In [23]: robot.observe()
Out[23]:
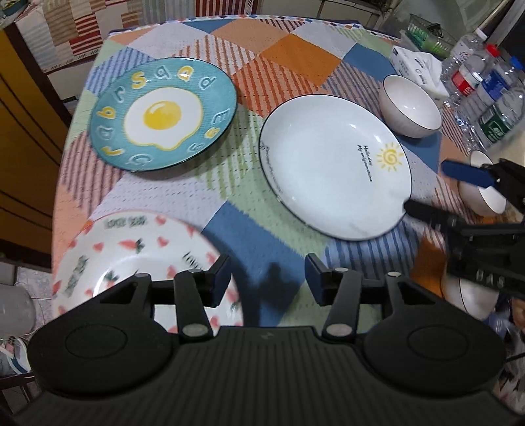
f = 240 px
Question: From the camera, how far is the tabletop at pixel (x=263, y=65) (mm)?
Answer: 361 millimetres

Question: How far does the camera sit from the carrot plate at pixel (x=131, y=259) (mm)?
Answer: 216 millimetres

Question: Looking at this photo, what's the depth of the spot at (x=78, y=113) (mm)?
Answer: 281 millimetres

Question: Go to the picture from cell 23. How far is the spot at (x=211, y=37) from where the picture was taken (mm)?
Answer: 379 millimetres

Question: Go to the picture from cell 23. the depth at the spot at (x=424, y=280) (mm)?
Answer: 261 millimetres

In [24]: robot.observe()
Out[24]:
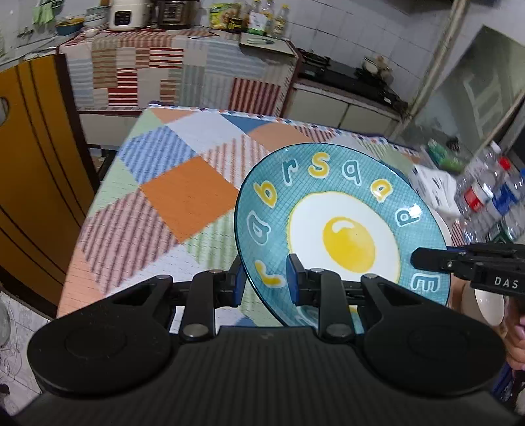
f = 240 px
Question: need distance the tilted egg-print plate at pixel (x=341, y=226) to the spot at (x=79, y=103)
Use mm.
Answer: 1552 millimetres

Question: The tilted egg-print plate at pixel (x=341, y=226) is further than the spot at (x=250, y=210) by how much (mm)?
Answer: 30 millimetres

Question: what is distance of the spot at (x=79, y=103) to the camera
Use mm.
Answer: 1040 millimetres

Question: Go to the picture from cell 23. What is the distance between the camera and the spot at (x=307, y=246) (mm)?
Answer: 259 millimetres

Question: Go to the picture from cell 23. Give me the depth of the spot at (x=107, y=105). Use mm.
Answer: 265 millimetres

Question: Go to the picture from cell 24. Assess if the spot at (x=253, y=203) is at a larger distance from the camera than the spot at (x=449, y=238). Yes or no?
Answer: no

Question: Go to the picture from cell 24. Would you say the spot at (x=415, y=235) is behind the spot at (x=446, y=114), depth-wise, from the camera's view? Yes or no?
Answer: no

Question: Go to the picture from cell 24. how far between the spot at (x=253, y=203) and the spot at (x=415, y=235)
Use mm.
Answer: 150 millimetres

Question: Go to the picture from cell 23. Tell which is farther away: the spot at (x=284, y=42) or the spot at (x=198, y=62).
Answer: the spot at (x=284, y=42)

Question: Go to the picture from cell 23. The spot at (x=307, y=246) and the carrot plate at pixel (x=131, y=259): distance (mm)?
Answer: 185 millimetres

